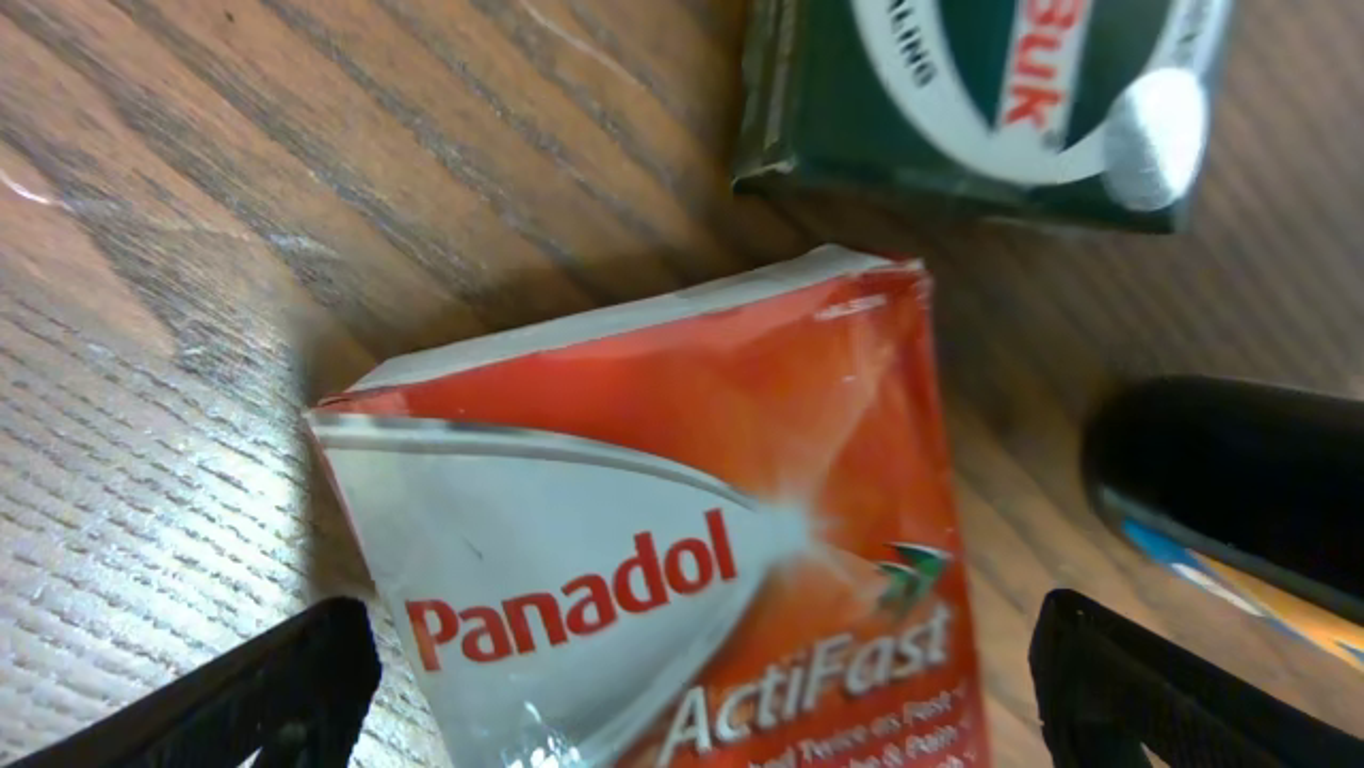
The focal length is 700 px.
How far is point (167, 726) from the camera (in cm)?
6.0
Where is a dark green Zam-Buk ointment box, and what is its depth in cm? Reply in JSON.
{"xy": [996, 107], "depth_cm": 8.6}
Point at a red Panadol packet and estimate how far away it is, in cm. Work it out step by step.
Location: (642, 476)
Edges: (374, 573), (951, 500)
Apparent size = √((951 − 374)² + (573 − 500)²) = 582 px
Actual size ≈ 6.8 cm
Depth = focal length × actual size / apparent size = 700 × 6.8 / 582 = 8.2 cm
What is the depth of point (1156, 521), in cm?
11.4
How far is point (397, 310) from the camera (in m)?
0.10
